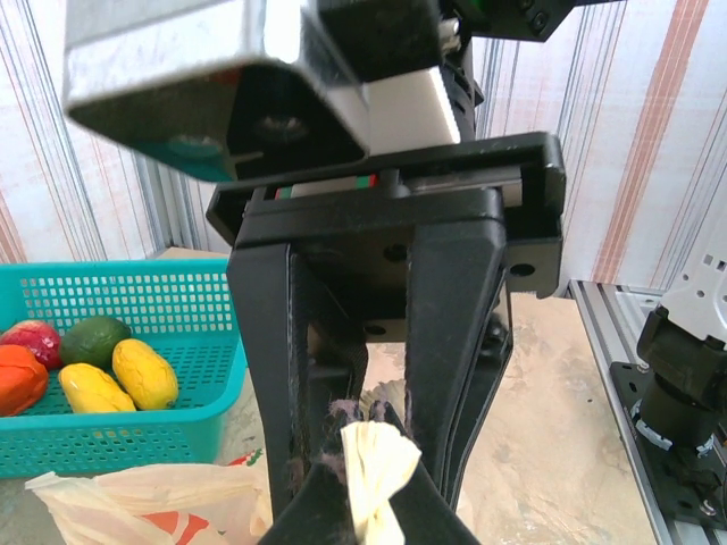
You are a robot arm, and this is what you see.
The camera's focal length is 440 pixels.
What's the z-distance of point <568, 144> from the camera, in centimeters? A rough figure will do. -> 64 cm
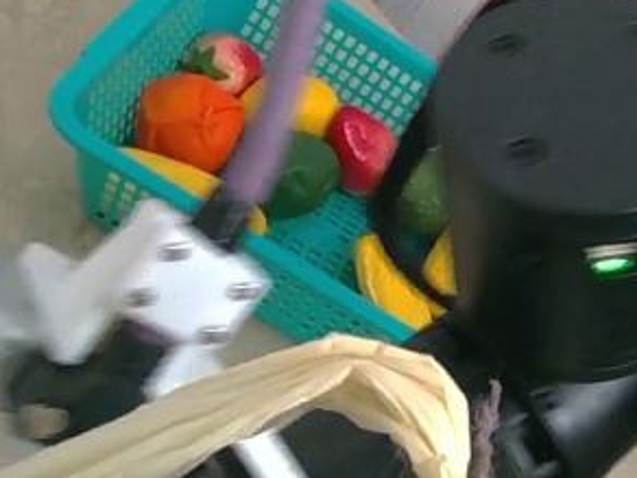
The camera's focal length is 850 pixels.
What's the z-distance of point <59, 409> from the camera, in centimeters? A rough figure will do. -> 14 cm
